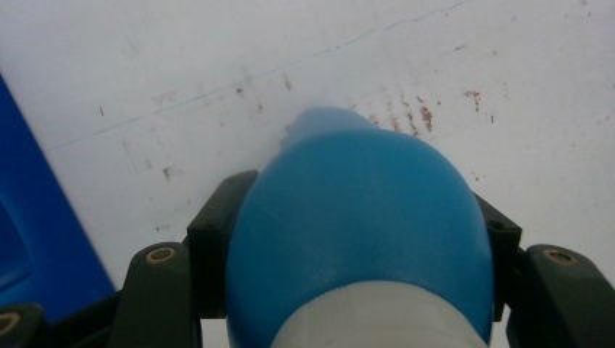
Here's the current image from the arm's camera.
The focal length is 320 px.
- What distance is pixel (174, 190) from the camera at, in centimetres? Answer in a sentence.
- In this image, the depth of pixel (174, 190) is roughly 22 centimetres.
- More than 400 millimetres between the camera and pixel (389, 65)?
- No.
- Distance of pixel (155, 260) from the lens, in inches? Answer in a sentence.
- Pixel (155, 260) sits 3 inches from the camera.
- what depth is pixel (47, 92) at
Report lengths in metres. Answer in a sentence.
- The distance between the lens and pixel (47, 92) is 0.21 metres.
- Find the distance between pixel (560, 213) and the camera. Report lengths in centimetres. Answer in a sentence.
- Pixel (560, 213) appears at a camera distance of 24 centimetres.
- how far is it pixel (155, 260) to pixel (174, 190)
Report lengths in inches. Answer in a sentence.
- The distance from pixel (155, 260) to pixel (174, 190) is 6 inches.
